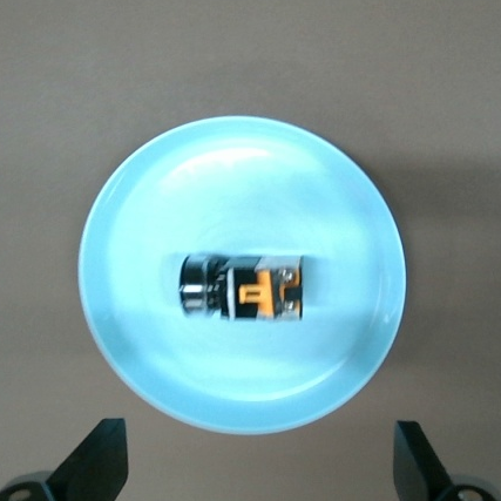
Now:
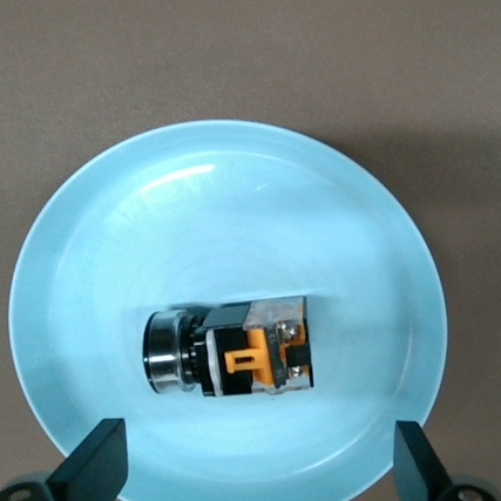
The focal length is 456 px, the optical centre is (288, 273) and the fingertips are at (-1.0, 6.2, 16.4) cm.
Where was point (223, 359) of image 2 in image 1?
[238, 292]
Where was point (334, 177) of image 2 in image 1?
[334, 169]
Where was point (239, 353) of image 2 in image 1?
[250, 288]
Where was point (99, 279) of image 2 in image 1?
[149, 227]
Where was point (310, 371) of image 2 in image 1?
[300, 307]
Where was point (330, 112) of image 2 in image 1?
[335, 119]
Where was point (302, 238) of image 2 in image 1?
[305, 212]
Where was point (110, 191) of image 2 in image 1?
[166, 161]
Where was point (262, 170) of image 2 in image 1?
[280, 157]
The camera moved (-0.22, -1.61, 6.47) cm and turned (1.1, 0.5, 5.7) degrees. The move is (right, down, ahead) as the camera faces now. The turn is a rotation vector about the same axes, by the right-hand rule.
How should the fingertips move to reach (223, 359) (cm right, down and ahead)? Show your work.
In image 1: (238, 292)
Lens distortion: small
With the camera's turn undone = (238, 292) rotated by (-1.1, -0.5, -5.7) degrees = (236, 306)
Parallax in y = 306 - 359 = -53 px
Pixels from centre = 306 - 273 = 33 px
Depth = (focal length × move down - pixels from centre × move ahead) / parallax = (456 × (-1.61) - 33 × 6.47) / (-53) = (-734.16 - 213.51) / (-53) = -947.67 / (-53) = 17.9 cm
Right of the camera = (x - centre x) × depth / focal length = (223 - 288) × 17.9 / 456 = -2.6 cm
Down from the camera = (y - centre y) × depth / focal length = (359 - 273) × 17.9 / 456 = 3.4 cm
Offset = (right, down, depth) - fingertips = (-2.6, 3.4, 17.9) - (-1.0, 6.2, 16.4) = (-1.6, -2.8, 1.5) cm
Between the fingers? no
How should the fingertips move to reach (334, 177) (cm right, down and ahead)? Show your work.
In image 1: (334, 169)
Lens distortion: small, but the parallax is too slight for a reliable depth
Depth ≈ 18.1 cm
Right of the camera = (x - centre x) × depth / focal length = (334 - 288) × 18.1 / 456 = 1.8 cm
Down from the camera = (y - centre y) × depth / focal length = (177 - 273) × 18.1 / 456 = -3.8 cm
Offset = (right, down, depth) - fingertips = (1.8, -3.8, 18.1) - (-1.0, 6.2, 16.4) = (2.8, -10.0, 1.7) cm
Between the fingers? no
